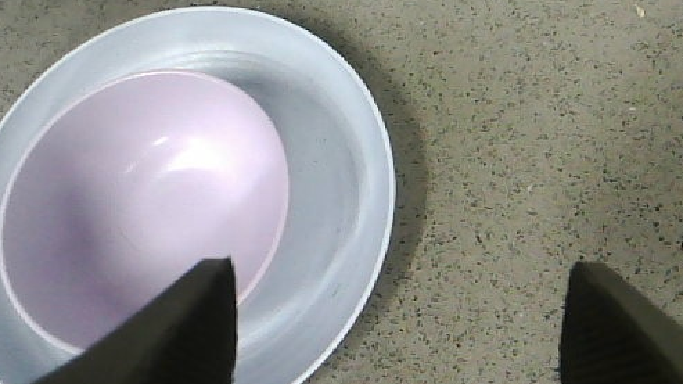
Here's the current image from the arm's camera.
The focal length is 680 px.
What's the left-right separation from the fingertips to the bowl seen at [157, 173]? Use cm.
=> 13.0 left
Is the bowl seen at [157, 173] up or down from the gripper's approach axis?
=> down
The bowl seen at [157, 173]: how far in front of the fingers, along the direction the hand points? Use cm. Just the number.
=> 23.7
